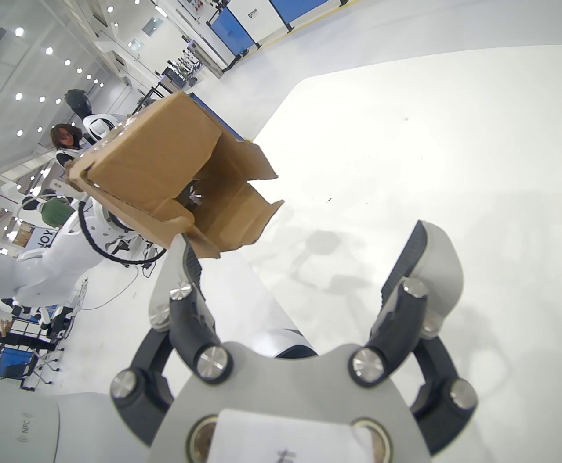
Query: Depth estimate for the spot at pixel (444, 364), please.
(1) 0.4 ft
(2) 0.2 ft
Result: 2
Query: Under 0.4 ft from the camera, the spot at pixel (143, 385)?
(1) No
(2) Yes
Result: 2
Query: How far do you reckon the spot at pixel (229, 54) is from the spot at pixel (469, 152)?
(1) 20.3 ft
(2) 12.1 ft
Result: 1
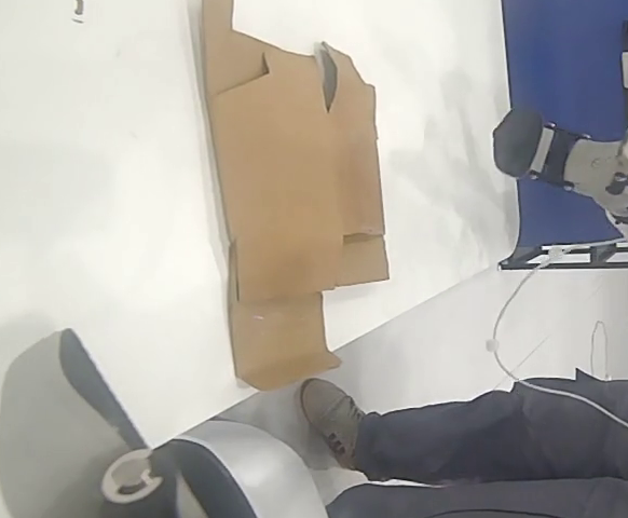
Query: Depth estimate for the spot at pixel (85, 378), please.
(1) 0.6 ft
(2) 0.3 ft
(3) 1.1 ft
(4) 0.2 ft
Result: 2
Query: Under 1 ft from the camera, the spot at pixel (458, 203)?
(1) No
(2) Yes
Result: 1
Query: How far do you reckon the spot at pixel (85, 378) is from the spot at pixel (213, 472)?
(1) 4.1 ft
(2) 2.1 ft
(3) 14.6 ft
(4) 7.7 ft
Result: 2
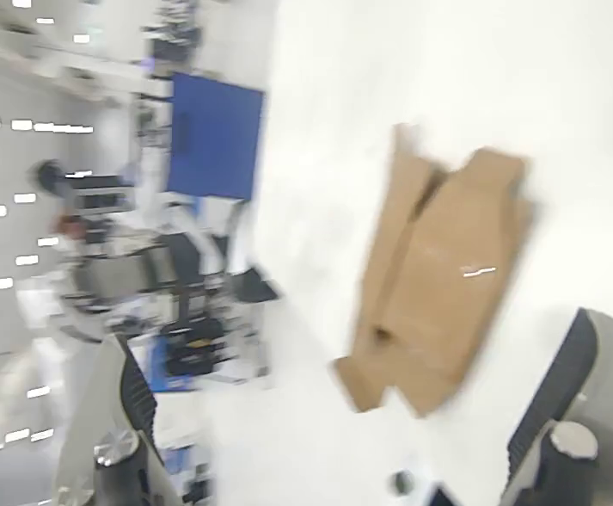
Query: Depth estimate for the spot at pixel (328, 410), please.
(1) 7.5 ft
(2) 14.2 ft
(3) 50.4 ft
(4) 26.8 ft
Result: 1
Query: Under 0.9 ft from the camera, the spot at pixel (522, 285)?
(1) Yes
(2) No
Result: 1
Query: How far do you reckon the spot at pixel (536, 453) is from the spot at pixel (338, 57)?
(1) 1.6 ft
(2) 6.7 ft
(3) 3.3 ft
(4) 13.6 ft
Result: 1
